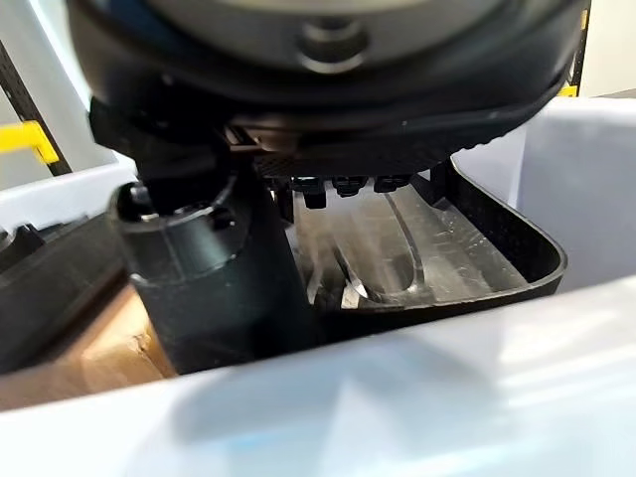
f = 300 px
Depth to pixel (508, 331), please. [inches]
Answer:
3 inches.
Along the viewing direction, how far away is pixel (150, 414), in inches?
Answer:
3 inches.
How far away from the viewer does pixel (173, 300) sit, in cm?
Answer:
7 centimetres.
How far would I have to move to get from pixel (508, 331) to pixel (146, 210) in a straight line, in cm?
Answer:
9 centimetres.
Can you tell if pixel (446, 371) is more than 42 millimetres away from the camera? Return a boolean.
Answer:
True
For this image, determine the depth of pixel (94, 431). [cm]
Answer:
7 centimetres.
